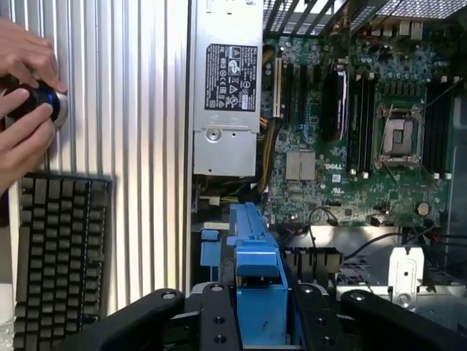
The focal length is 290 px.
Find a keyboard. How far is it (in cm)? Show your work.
Pixel: (63, 215)
Endpoints: (18, 261), (102, 265)
Size in pixels = √((102 - 18)² + (265 - 261)²) = 84 px
Real size ≈ 12.1 cm
Depth = focal length × real size / size in pixels = 290 × 12.1 / 84 = 41.8 cm
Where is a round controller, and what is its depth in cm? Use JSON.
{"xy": [41, 95], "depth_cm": 39.1}
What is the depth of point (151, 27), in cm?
43.6
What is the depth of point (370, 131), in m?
0.44
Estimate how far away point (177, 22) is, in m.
0.44
